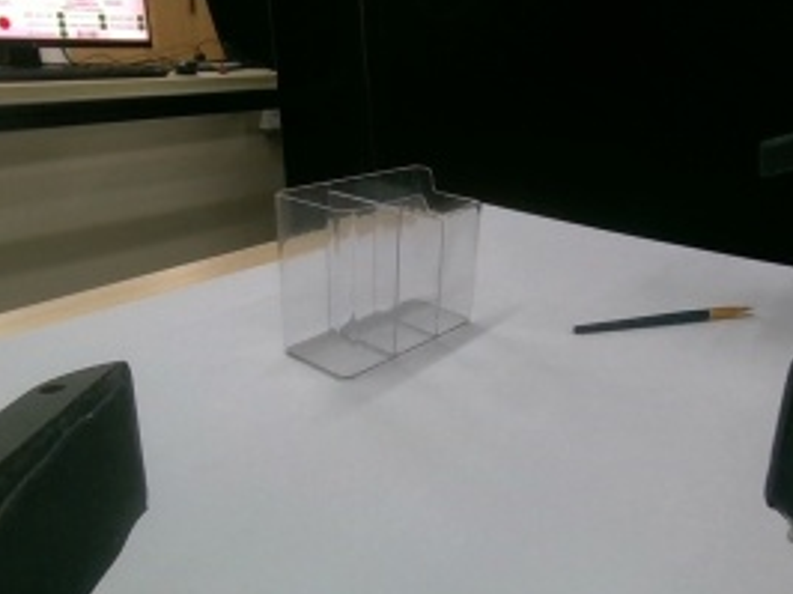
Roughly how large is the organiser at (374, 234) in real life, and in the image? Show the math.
Actual size: about 12.1 cm
Edges: (375, 175), (386, 360)
Size in pixels = sqrt((386 - 375)^2 + (360 - 175)^2) = 185 px
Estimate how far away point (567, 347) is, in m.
0.426
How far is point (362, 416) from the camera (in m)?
0.342
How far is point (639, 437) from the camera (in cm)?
33.1
